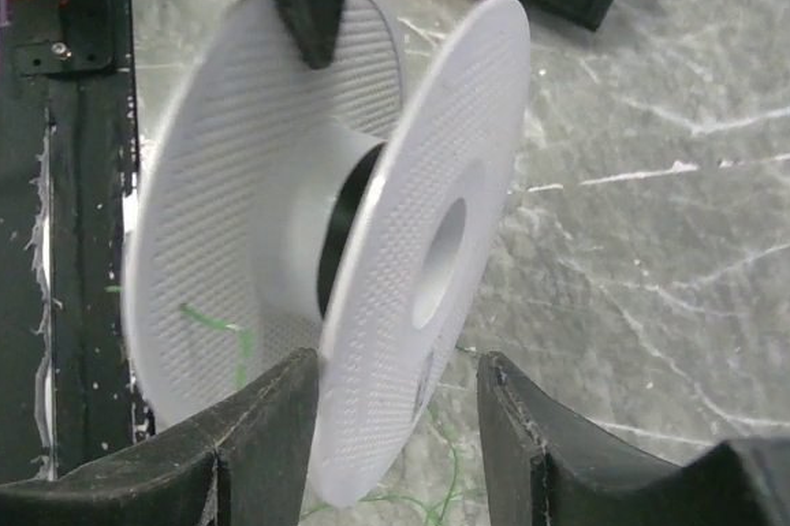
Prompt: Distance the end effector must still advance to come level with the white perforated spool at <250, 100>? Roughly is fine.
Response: About 3 inches

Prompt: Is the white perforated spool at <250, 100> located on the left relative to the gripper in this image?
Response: Yes

